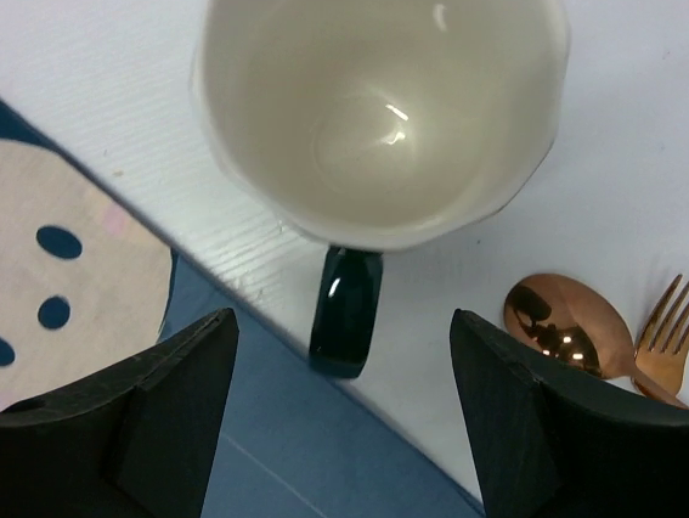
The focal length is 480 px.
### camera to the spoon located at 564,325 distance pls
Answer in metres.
roughly 0.209m

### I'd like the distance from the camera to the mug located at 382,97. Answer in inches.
roughly 7.8in

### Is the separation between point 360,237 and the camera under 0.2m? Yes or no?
yes

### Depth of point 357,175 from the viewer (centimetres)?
roughly 20.3cm

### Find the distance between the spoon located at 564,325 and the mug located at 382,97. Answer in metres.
roughly 0.126m

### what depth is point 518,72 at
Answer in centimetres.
roughly 10.8cm

